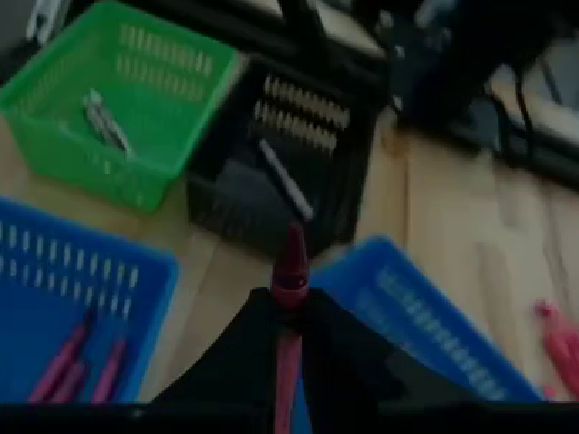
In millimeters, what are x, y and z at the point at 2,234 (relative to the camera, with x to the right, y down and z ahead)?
(-143, 8, 216)

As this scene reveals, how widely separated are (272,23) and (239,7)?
3.9 cm

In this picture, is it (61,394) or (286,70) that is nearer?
(61,394)

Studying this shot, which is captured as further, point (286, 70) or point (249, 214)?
point (286, 70)

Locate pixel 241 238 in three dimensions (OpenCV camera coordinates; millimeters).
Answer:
(-33, 14, 307)

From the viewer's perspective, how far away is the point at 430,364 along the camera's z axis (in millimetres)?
287

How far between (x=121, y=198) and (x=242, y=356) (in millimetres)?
246

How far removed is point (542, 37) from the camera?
15.93 inches

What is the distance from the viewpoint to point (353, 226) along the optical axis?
0.944 feet

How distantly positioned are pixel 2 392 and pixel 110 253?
8.2 centimetres

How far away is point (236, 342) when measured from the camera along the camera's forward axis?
0.249 feet

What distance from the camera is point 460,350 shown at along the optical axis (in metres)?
0.273

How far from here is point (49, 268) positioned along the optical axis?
0.228 m

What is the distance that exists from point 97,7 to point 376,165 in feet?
0.863

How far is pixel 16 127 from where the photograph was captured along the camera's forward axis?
0.831 ft

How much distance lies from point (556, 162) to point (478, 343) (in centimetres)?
32.9

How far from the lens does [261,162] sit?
1.227 feet

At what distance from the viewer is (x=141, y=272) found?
225 mm

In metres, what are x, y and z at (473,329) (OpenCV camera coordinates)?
(0.100, 0.062, 0.263)

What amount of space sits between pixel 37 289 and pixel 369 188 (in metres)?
0.270

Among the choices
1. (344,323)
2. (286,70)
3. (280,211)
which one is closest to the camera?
(344,323)

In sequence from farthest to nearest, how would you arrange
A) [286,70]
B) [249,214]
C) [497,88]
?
[497,88] > [286,70] > [249,214]

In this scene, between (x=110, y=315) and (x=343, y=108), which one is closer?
(x=110, y=315)
